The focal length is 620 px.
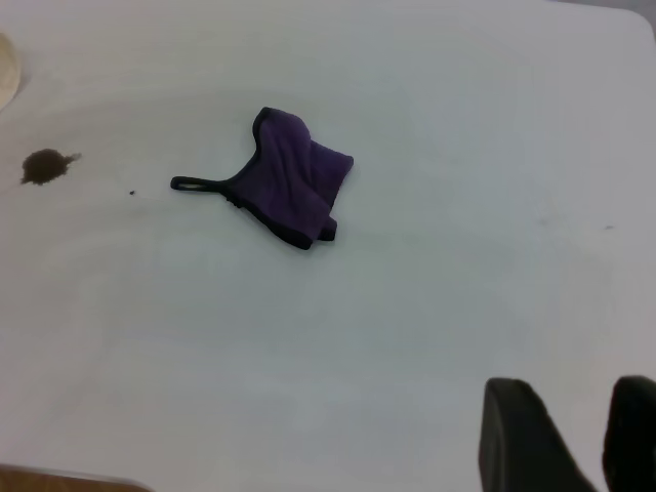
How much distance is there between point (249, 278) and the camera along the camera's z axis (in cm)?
52.7

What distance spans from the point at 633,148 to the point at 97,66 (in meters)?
0.544

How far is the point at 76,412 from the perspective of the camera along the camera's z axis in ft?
1.527

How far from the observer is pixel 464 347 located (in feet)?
1.640

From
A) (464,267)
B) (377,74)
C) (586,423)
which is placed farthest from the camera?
(377,74)

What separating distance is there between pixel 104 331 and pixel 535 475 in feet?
1.504

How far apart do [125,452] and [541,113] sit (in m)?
0.496

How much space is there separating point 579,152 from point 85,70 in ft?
1.646

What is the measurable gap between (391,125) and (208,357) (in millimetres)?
292

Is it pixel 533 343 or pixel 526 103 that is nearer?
pixel 533 343

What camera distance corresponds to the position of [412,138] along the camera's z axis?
0.612 m

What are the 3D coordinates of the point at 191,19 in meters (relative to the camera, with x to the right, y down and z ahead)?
(-0.144, -0.255, 0.691)

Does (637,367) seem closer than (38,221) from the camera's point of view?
Yes

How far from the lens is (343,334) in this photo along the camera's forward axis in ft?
1.649

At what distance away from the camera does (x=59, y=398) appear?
47.1 centimetres

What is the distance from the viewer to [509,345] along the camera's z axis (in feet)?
1.647

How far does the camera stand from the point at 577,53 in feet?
2.234

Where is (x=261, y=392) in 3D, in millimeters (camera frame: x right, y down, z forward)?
(-46, 108, 477)

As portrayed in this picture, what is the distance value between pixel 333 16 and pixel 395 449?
1.562 ft

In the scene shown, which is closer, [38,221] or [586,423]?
[586,423]

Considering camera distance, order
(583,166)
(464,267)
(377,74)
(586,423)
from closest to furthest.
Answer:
(586,423) → (464,267) → (583,166) → (377,74)

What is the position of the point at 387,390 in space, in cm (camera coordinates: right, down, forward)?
(5.0, 10.7, 48.1)

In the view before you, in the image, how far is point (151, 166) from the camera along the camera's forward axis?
0.585 meters
